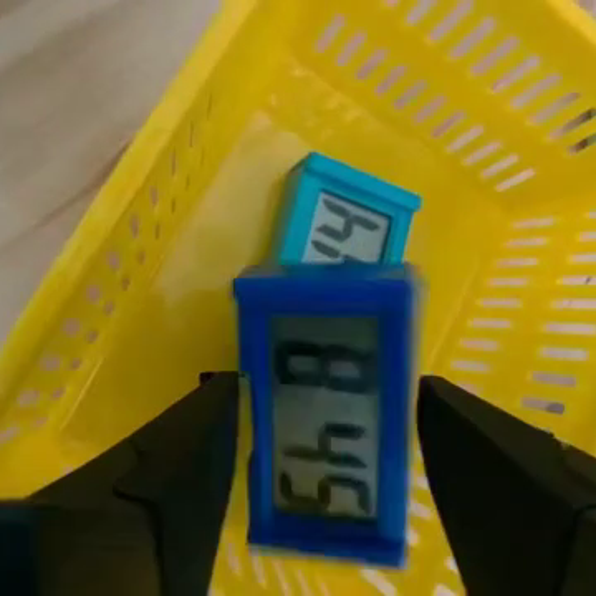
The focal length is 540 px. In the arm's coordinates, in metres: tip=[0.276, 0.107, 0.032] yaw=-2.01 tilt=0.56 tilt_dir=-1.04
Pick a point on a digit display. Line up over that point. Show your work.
Digit display: pixel (328, 414)
Spot straight below the gripper: (326, 397)
Gap right in the image ≈ -0.002 m
Gap up in the image ≈ -0.003 m
Image right, in the arm's axes = (cos(yaw), sin(yaw)) = (cos(-2.01), sin(-2.01)) = (-0.425, -0.905)
Image up, in the arm's axes = (-sin(yaw), cos(yaw)) = (0.905, -0.425)
Move = gap right × image right + gap up × image up = -0.002 × (-0.425, -0.905) + (-0.003) × (0.905, -0.425) = (-0.002, 0.003) m
New position = tip + move = (0.276, 0.107) + (-0.002, 0.003) = (0.274, 0.110) m
Distance to move = √((-0.002)² + 0.003²) = 0.004 m
Lined up already (within 0.02 m)? 0.004 < 0.02, so yes
